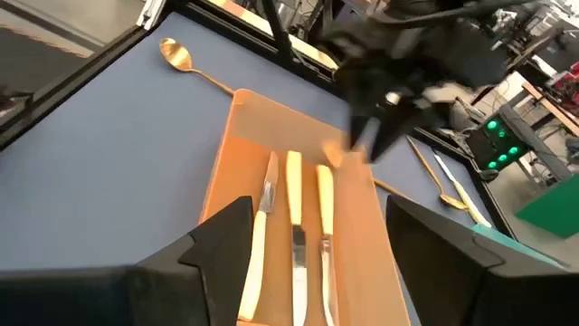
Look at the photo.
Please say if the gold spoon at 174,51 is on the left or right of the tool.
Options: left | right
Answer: left
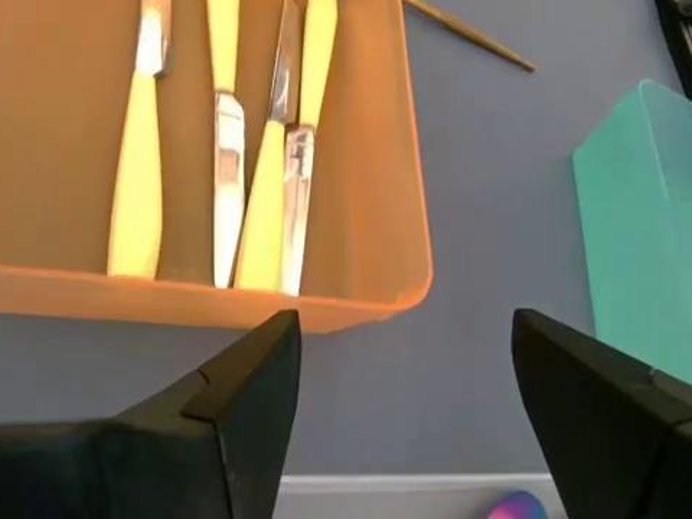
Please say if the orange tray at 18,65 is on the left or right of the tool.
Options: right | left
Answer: left
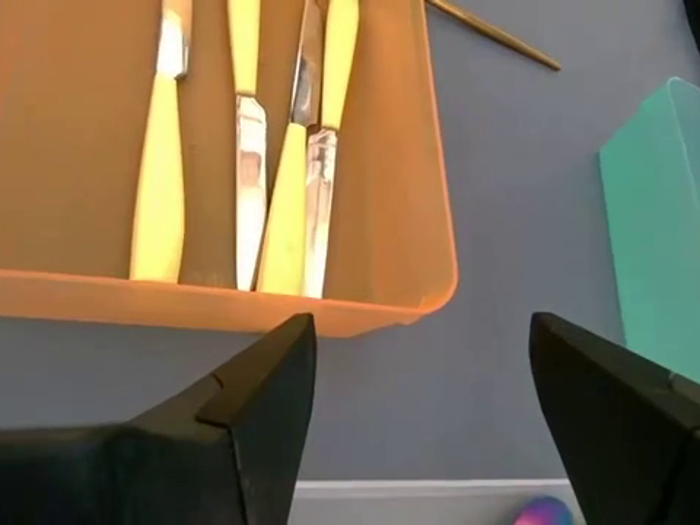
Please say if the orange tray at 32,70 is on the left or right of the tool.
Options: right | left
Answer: left
